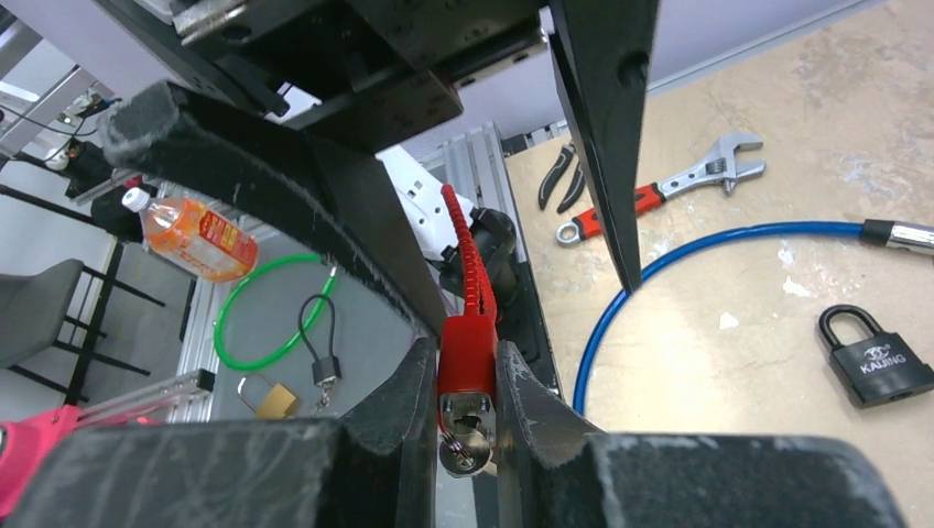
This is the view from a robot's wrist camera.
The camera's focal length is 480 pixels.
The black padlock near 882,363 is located 16.4 inches from the end effector's fingertips.
